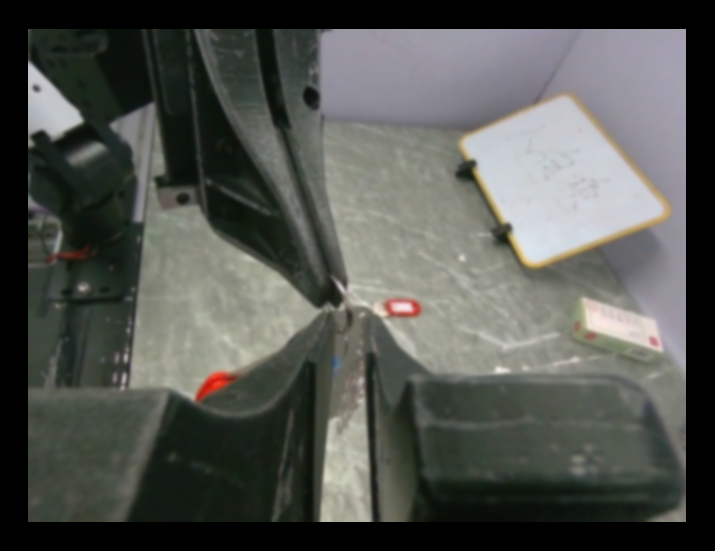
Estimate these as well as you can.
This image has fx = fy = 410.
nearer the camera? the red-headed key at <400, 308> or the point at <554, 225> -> The red-headed key at <400, 308>
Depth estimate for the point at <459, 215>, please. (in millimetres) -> 664 mm
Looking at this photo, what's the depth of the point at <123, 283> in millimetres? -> 449 mm
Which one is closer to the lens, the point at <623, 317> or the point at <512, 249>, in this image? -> The point at <623, 317>
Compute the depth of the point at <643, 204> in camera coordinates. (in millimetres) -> 572 mm
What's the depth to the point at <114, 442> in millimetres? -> 31 mm
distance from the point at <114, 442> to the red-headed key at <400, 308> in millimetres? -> 497 mm
